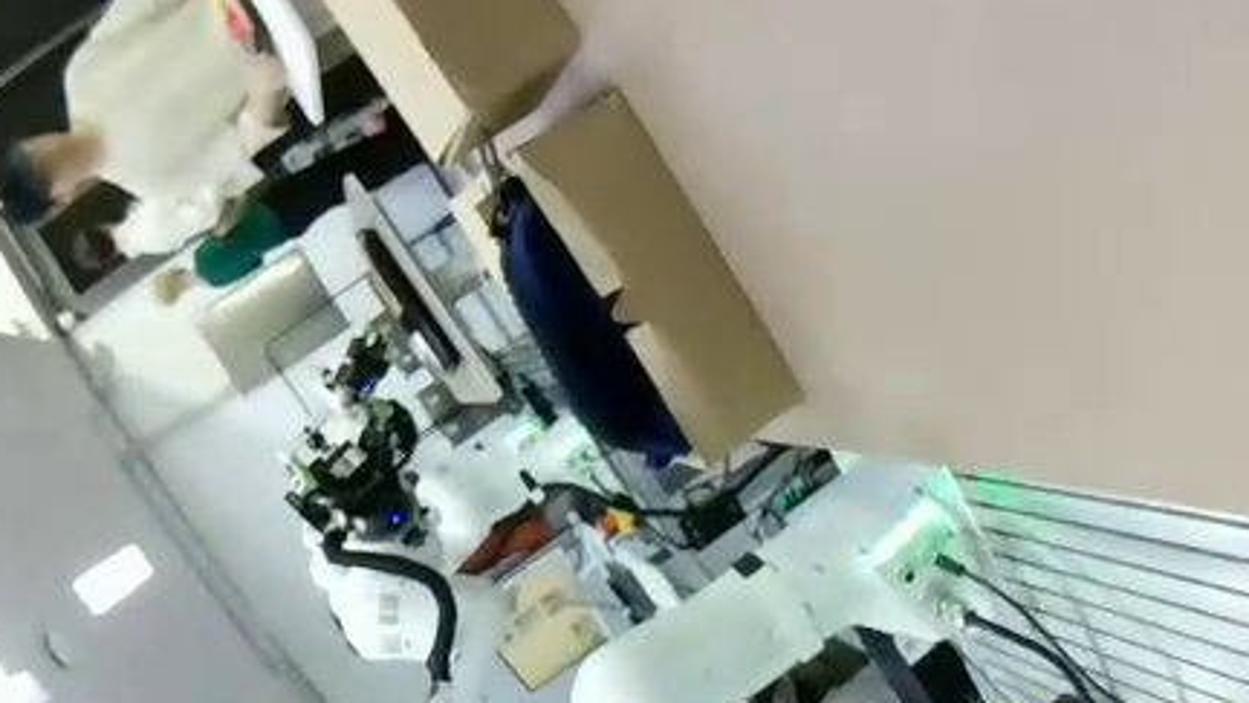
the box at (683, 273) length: 232mm
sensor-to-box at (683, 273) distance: 660mm
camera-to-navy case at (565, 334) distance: 686mm
